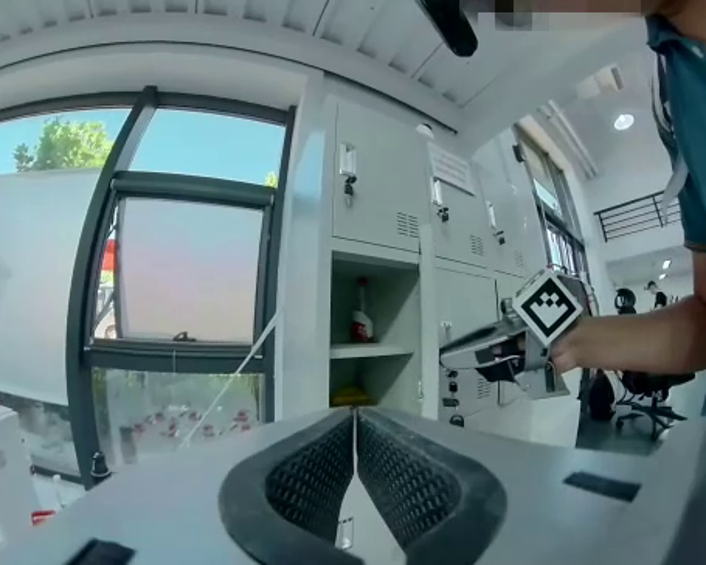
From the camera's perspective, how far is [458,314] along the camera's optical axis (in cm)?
63.3

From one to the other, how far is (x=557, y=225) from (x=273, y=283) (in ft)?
15.253

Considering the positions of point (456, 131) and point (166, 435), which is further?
point (456, 131)

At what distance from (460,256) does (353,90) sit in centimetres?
137.0

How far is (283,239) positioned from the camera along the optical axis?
1.102 m

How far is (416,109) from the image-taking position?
1486 mm

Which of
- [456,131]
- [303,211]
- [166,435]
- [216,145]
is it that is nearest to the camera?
[303,211]

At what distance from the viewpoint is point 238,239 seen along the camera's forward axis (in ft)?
3.872

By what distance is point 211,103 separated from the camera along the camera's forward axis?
1.172m

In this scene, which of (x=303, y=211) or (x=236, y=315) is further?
(x=236, y=315)

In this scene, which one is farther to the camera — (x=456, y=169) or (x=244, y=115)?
(x=244, y=115)

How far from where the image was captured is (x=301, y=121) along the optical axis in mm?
1062

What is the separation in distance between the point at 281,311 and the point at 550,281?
77.5 cm

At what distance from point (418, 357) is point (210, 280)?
105.5cm

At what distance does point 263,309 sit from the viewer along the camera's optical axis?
1.110 meters

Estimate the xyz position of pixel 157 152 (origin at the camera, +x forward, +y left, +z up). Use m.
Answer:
(1.032, 1.124, 0.766)

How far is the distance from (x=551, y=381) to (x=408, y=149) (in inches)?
27.68

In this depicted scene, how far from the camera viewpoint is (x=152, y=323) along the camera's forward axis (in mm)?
943

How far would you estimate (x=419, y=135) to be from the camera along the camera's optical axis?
0.715 m

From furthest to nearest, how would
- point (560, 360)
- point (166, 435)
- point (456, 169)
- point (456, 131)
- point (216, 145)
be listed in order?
point (456, 131), point (216, 145), point (166, 435), point (456, 169), point (560, 360)

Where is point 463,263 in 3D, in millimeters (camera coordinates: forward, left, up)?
(682, -339, 62)

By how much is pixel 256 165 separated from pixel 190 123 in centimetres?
55.2

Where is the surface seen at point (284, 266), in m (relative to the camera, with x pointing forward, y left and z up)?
(1.023, 0.305, 0.074)
